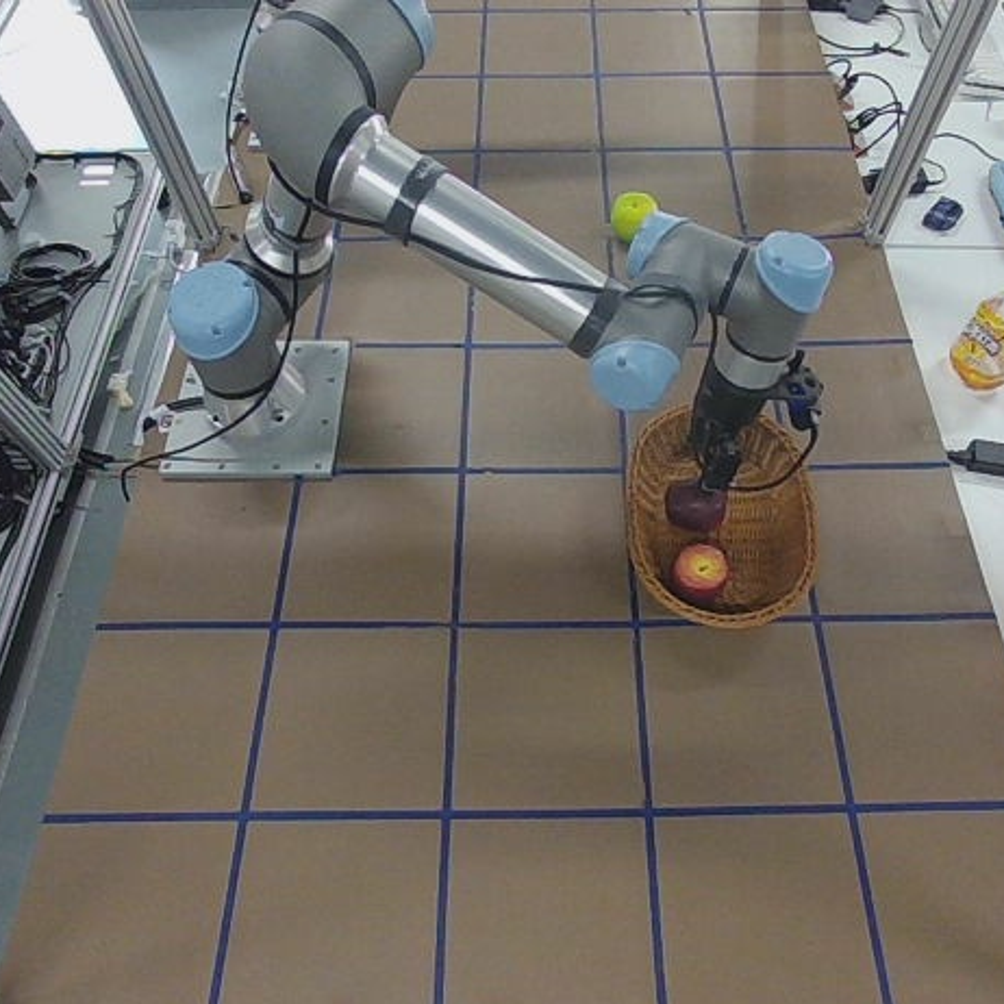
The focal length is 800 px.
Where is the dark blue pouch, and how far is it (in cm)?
(946, 214), 151.9 cm
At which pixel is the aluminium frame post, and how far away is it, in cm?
(942, 96), 117.2 cm
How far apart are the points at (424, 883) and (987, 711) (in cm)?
71.3
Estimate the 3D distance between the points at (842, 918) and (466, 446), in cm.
77.1
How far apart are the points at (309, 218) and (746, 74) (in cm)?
110.2
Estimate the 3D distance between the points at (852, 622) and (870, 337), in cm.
50.5
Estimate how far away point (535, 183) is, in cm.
148.6
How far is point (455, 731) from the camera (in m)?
0.991
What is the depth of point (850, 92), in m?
1.705
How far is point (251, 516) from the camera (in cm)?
114.5
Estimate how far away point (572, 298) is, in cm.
72.8
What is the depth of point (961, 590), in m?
1.079
